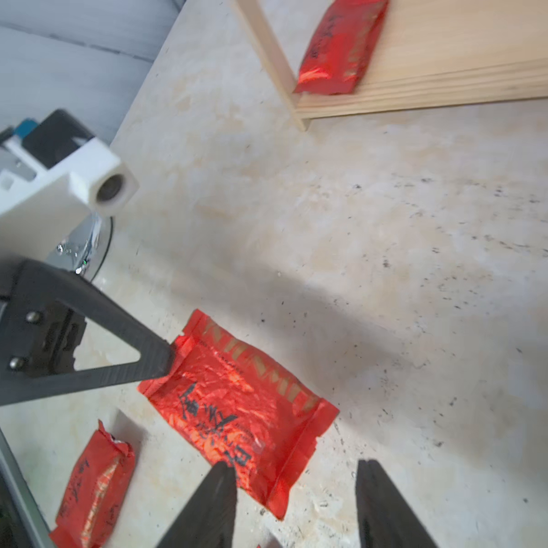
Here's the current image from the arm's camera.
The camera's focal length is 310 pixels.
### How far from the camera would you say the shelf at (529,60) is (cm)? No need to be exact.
Around 19cm.

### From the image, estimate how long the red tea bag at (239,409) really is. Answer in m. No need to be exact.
About 0.08m.

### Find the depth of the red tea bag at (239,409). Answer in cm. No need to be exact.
Its depth is about 14cm.

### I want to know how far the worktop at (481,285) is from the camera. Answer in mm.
It's roughly 187mm from the lens.

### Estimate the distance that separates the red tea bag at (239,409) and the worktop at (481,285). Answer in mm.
It's about 156mm.

